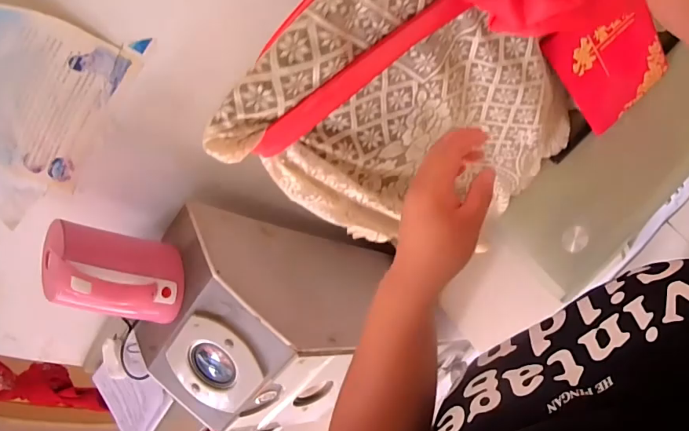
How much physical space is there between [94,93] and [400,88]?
469mm

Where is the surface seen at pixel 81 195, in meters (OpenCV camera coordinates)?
(-0.475, -0.015, 0.764)

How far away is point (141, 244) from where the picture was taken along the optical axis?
0.743 m

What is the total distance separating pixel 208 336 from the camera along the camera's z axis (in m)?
0.746

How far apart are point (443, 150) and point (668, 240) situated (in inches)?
42.45

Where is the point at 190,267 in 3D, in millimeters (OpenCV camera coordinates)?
(-260, 89, 770)

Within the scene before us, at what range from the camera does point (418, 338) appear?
389mm

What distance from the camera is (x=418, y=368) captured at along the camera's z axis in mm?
396

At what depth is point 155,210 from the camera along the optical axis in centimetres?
86.2

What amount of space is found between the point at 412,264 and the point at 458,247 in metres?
0.038

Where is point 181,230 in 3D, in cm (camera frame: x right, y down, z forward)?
(-28.5, 3.2, 79.7)

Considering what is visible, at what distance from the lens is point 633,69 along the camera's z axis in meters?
0.724

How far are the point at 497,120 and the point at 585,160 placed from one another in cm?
25.2

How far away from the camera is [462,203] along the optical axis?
1.212ft

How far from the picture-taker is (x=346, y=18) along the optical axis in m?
0.489

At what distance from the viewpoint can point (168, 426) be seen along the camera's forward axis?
91.3 cm
